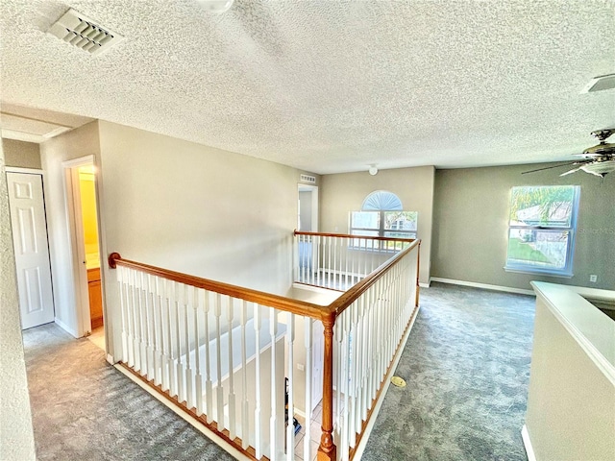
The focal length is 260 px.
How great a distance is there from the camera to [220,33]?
122cm

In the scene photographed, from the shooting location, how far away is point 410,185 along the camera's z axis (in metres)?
5.14

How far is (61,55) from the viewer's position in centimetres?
137

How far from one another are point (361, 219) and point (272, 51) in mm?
4763

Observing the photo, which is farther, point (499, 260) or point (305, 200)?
point (305, 200)

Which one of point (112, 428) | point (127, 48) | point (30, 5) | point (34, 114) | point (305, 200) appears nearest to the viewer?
point (30, 5)

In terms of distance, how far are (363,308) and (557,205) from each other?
4923mm

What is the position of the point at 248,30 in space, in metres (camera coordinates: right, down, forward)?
(-0.28, -0.94, 1.21)

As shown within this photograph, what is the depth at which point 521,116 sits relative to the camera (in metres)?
2.27

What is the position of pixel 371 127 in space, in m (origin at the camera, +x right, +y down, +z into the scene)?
(0.64, -1.03, 2.58)

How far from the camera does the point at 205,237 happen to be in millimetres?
3344

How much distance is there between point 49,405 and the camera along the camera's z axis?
1.96 m

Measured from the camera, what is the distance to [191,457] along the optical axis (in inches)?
61.6

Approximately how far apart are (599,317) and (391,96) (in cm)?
176

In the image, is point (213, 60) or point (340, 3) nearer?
point (340, 3)

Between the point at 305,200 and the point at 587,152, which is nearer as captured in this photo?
the point at 587,152

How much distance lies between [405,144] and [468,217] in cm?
277

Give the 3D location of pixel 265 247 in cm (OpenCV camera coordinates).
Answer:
(-71, 29, 438)

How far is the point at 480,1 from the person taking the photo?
1027 mm

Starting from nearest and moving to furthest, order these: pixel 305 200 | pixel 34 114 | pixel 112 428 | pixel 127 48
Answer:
pixel 127 48 → pixel 112 428 → pixel 34 114 → pixel 305 200

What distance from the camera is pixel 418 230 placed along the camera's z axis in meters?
5.16

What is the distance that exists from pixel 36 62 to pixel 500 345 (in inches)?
182

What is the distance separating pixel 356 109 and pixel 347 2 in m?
1.12
